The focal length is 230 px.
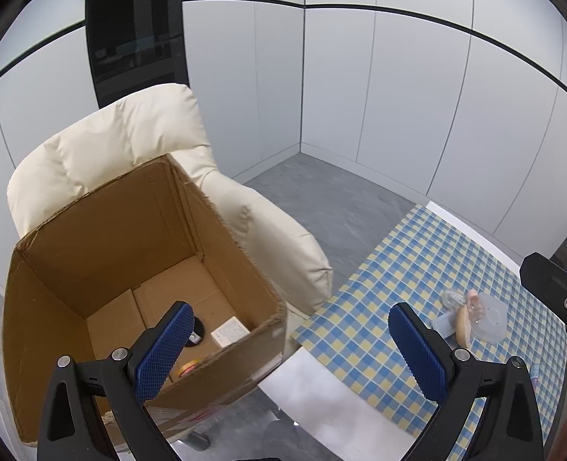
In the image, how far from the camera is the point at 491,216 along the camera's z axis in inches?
34.44

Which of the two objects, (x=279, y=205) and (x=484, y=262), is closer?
(x=484, y=262)

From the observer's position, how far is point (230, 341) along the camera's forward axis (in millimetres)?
274

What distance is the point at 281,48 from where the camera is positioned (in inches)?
38.33

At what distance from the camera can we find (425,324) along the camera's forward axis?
0.286 m

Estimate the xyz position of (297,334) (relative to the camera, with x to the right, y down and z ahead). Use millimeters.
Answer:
(19, 143, 301)

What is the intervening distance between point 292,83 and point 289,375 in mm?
1403

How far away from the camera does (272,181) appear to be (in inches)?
52.88

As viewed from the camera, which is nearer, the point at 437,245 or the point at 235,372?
the point at 235,372

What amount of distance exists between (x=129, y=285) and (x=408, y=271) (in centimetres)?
50.2

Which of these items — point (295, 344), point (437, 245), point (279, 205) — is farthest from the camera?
point (279, 205)

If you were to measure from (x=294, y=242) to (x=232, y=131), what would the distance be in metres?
0.951

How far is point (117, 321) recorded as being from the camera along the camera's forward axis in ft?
1.042

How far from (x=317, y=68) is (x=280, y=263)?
1.269m

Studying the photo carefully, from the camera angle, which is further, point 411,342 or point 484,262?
point 484,262

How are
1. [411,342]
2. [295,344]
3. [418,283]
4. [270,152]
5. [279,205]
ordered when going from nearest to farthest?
[411,342] → [295,344] → [418,283] → [279,205] → [270,152]

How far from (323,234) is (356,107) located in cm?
73.7

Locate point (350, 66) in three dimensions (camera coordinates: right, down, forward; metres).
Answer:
(0.345, -0.876, 0.984)

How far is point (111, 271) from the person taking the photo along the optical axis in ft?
1.028

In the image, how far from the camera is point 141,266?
1.165 ft

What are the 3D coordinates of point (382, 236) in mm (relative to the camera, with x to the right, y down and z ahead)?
(468, 24, 1034)

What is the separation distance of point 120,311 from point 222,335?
22.3cm

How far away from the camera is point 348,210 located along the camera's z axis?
116.3 cm
